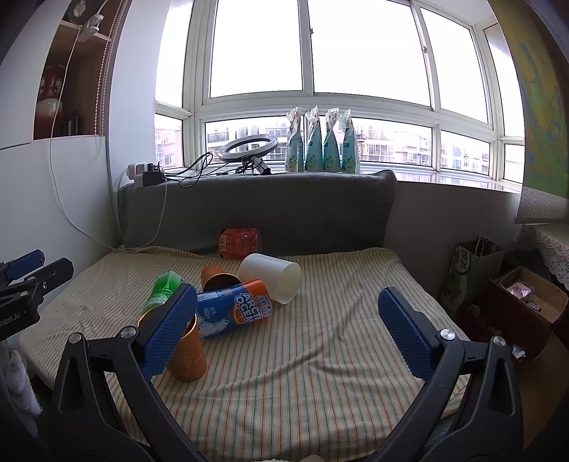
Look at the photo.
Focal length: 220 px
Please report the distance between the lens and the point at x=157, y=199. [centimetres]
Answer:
I'd estimate 55.0 cm.
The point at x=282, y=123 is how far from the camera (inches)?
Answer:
48.8 in or so.
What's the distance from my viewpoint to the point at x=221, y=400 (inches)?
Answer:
That's 7.0 in.
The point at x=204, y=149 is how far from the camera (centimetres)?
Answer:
127.1 cm or so.
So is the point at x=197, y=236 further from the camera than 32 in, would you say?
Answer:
no
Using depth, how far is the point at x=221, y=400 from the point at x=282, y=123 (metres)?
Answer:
Just about 1.342 m.
